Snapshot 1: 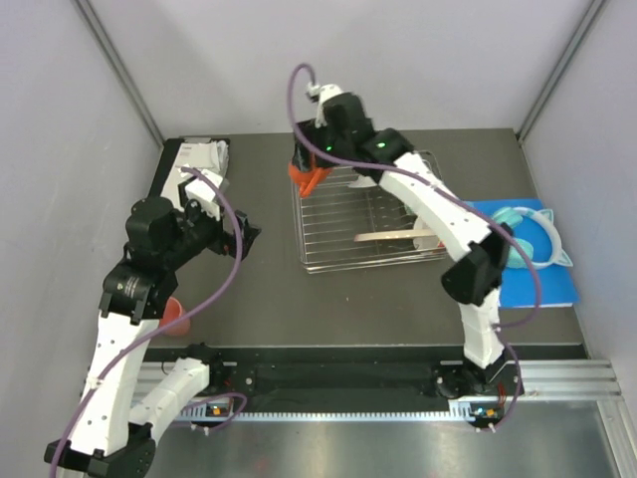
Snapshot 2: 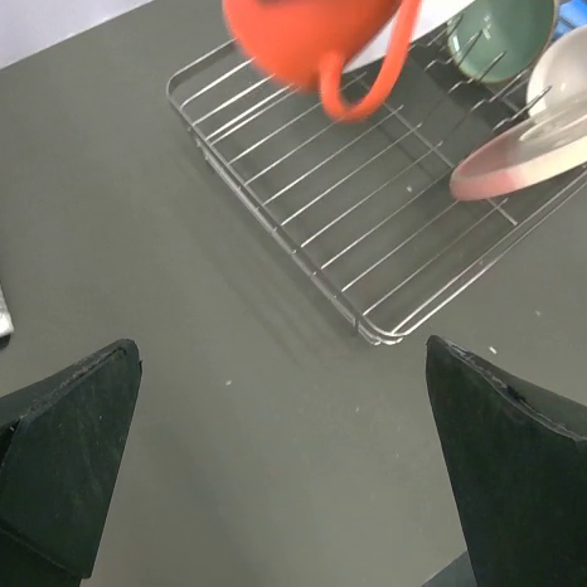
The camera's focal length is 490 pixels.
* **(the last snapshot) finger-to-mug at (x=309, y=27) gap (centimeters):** 17
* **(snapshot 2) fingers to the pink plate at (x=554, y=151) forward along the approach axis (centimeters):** 21
